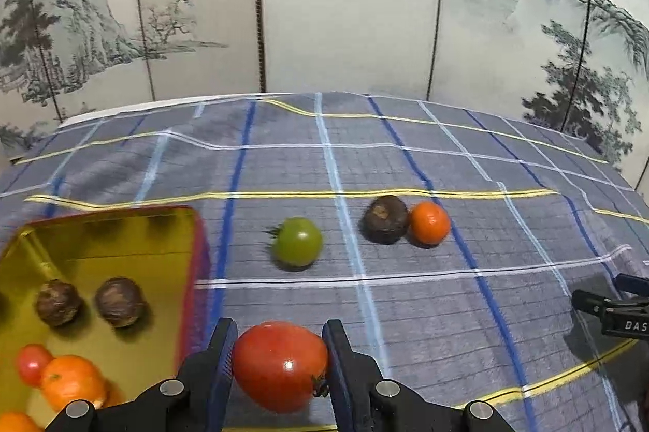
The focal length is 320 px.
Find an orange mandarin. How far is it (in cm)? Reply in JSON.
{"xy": [72, 381], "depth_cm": 14.0}
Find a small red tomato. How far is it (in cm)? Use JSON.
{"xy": [32, 363], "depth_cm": 14.9}
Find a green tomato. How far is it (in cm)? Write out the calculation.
Location: (298, 242)
Edge pixels: (294, 217), (298, 271)
Apparent size = sqrt((298 - 294)**2 + (271 - 217)**2) = 54 px
True size ~ 4.0 cm
Depth = focal length * true size / apparent size = 320 * 4.0 / 54 = 23.7 cm
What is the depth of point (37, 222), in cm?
21.6
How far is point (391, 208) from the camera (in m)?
0.25
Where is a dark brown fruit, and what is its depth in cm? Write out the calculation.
Location: (386, 219)
Edge pixels: (379, 244), (391, 195)
Apparent size = sqrt((391 - 379)**2 + (244 - 195)**2) = 50 px
True size ~ 4.2 cm
Depth = focal length * true size / apparent size = 320 * 4.2 / 50 = 26.9 cm
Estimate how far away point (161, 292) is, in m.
0.23
